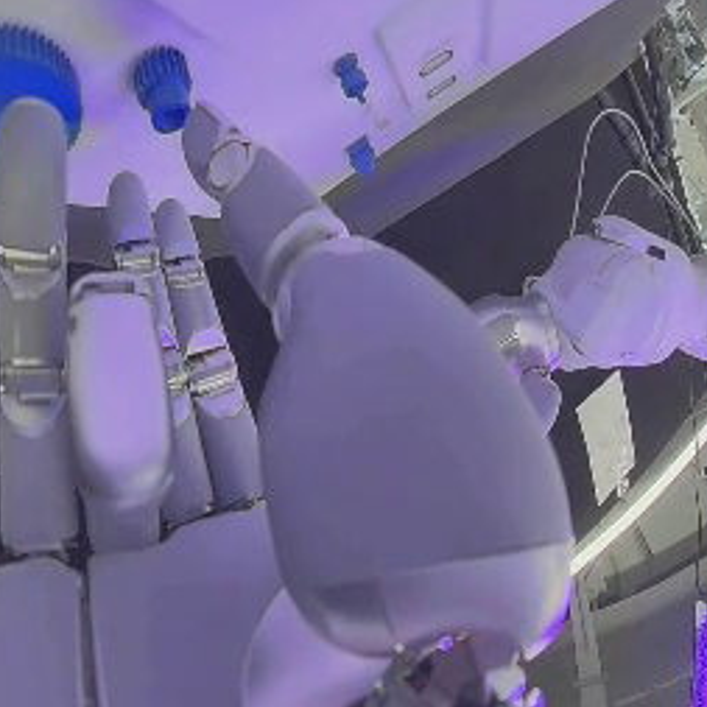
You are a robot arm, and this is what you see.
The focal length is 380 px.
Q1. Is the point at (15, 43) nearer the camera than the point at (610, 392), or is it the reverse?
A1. point at (15, 43)

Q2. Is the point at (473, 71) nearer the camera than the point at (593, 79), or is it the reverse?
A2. point at (473, 71)

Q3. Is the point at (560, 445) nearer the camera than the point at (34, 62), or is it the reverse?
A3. point at (34, 62)

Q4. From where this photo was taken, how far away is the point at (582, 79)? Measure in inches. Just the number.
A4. 16.8

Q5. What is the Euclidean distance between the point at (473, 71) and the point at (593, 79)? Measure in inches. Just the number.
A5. 15.1

